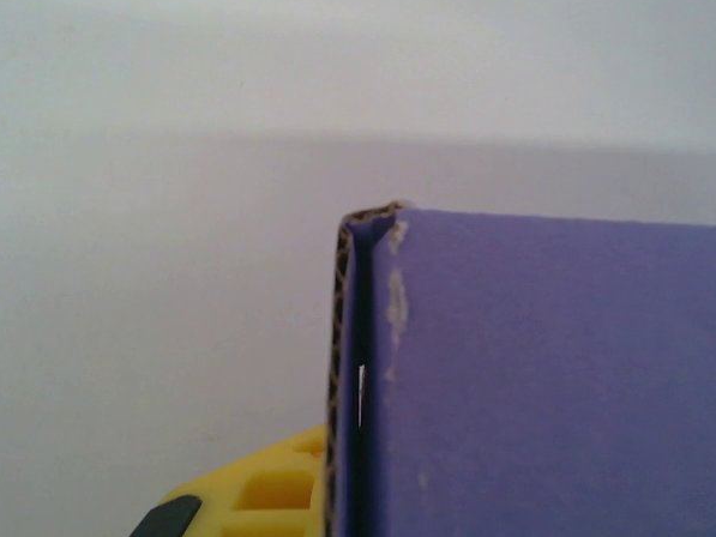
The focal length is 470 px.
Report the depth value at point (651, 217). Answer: Roughly 183 millimetres.
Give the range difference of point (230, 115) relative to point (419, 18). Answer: Roughly -36 millimetres.
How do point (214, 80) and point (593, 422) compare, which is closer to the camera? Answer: Point (593, 422).
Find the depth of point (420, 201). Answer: Roughly 163 millimetres.
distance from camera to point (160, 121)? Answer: Roughly 154 millimetres.
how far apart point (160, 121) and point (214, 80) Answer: Roughly 25 millimetres.
